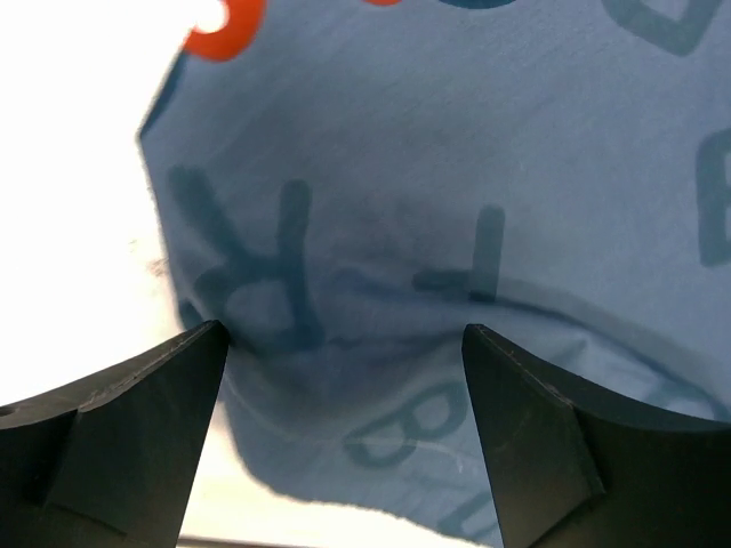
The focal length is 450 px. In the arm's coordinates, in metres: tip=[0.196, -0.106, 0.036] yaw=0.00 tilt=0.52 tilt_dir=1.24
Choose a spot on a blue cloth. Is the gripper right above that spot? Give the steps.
Blue cloth: at (402, 174)
Going straight down, the gripper lands at: (337, 309)
Error right in the image ≈ 0.023 m
Error up in the image ≈ 0.048 m
Image right, in the arm's axes = (cos(yaw), sin(yaw)) = (cos(0.00), sin(0.00)) = (1.000, 0.000)
Image up, in the arm's axes = (-sin(yaw), cos(yaw)) = (0.000, 1.000)
Move = error right * image right + error up * image up = 0.023 * (1.000, 0.000) + 0.048 * (0.000, 1.000) = (0.023, 0.048) m
Goal = tip + move = (0.196, -0.106) + (0.023, 0.048) = (0.219, -0.058) m
Length of the move = sqrt(0.023^2 + 0.048^2) = 0.053 m
Lined up (within 0.02 m)? 0.053 >= 0.02, so no
